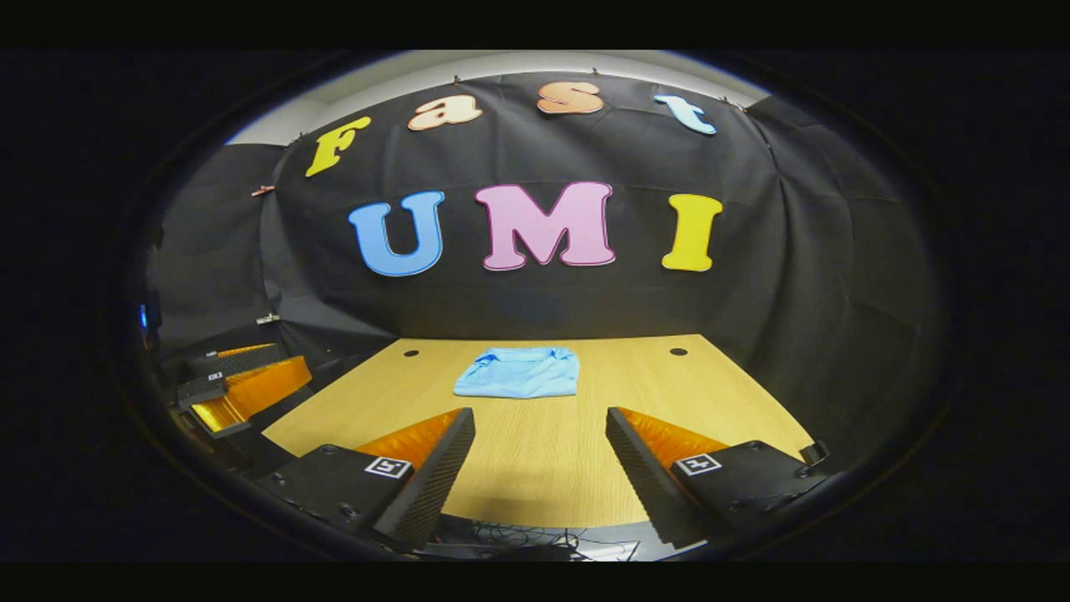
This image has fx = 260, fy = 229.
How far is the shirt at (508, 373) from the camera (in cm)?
72.4
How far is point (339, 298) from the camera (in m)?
0.646
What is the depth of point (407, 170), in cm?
54.6
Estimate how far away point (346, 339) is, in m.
0.767
